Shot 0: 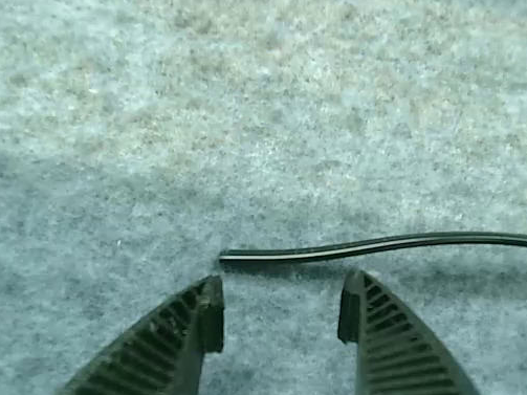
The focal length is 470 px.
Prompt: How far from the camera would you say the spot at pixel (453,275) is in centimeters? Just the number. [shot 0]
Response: 14.5

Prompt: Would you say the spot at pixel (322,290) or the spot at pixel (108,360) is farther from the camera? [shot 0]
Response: spot at pixel (322,290)

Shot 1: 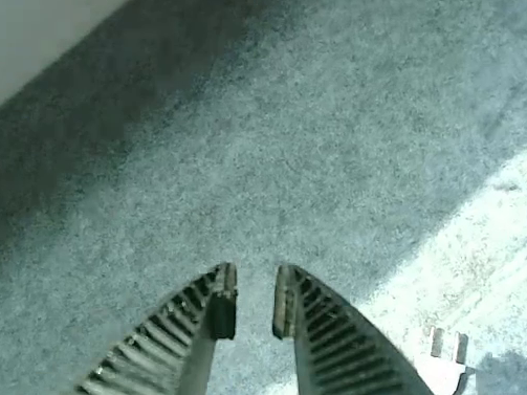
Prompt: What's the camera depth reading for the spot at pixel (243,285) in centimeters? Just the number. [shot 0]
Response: 14.0

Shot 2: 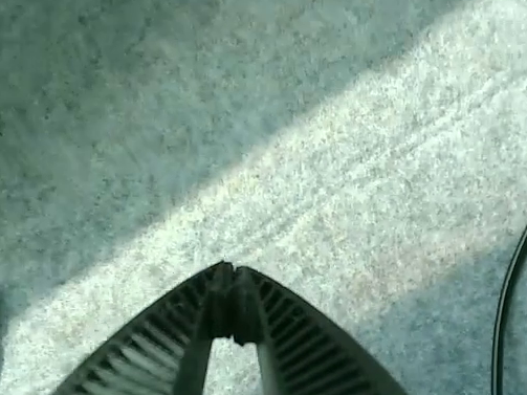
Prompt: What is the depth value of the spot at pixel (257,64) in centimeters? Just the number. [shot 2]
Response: 21.5

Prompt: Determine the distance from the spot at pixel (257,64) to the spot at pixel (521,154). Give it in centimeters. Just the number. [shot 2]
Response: 11.8

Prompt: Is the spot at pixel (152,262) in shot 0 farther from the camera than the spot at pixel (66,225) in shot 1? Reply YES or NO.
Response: NO.

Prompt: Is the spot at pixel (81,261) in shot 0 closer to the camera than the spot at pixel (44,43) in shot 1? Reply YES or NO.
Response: YES.

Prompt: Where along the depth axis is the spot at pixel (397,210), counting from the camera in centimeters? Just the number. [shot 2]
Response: 19.7

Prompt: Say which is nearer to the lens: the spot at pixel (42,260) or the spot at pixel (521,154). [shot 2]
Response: spot at pixel (521,154)

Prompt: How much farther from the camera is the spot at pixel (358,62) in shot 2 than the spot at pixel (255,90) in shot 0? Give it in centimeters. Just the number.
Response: 5.5

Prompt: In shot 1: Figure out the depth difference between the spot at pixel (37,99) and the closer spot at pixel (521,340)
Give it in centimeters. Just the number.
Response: 10.0

